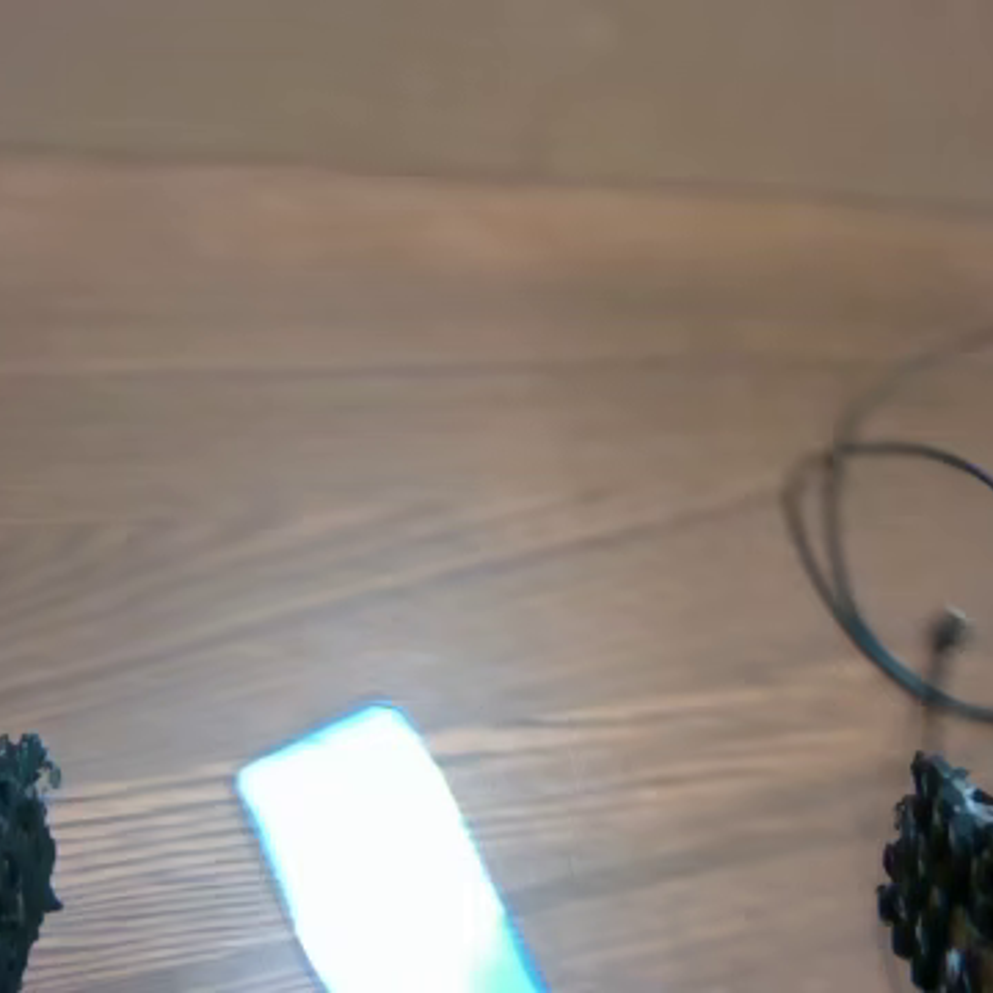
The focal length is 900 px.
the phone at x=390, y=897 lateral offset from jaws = 37 mm to the left
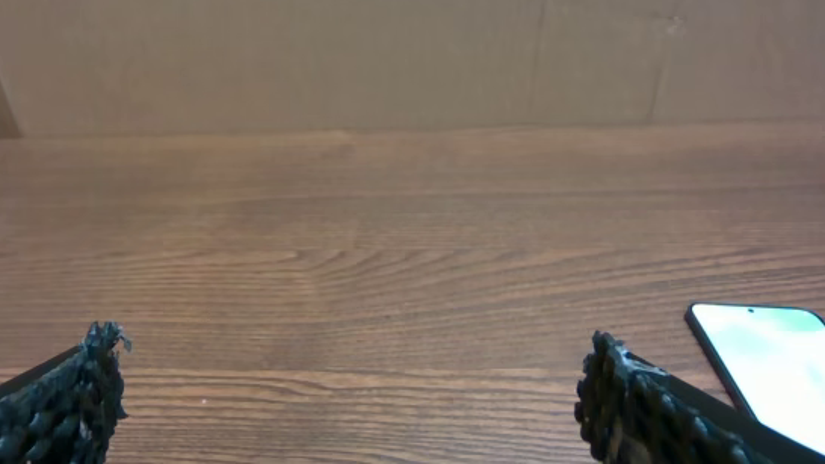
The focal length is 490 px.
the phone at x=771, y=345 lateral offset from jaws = 251 mm to the right
